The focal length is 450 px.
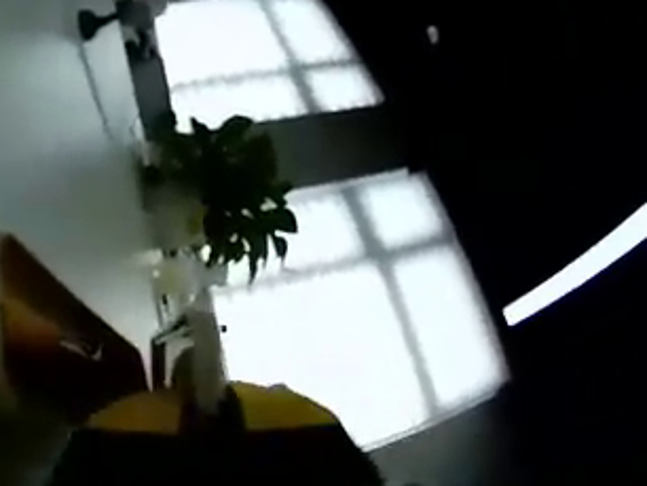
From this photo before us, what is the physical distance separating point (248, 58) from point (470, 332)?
267.0 centimetres

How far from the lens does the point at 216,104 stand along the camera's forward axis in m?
3.084

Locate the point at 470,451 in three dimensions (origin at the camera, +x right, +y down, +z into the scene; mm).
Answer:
(934, 1239, 2340)

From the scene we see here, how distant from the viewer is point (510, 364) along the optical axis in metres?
2.625

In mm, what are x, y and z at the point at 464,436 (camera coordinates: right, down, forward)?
(887, 1148, 2373)

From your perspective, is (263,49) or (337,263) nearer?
(337,263)

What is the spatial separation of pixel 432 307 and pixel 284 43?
8.085 ft

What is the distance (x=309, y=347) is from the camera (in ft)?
8.032

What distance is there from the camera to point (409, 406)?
240.2 centimetres

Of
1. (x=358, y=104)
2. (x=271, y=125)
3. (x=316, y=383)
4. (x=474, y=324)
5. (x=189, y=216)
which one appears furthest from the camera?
(x=358, y=104)

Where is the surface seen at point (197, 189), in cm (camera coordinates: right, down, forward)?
(-28.2, -12.0, 95.9)

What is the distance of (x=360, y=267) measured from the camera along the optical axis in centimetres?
272.2

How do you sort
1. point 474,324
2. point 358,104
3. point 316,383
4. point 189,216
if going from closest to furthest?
1. point 189,216
2. point 316,383
3. point 474,324
4. point 358,104

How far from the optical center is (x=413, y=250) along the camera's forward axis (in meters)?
2.842

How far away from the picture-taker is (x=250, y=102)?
3152mm

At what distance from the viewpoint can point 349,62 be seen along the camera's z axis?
139.73 inches

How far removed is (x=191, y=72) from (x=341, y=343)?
91.20 inches

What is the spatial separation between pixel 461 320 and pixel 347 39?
2.553m

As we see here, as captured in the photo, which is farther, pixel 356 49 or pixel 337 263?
pixel 356 49

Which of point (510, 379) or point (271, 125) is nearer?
point (510, 379)

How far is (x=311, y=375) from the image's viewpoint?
2382mm

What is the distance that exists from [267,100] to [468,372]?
93.96 inches

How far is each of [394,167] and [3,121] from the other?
297.3 cm
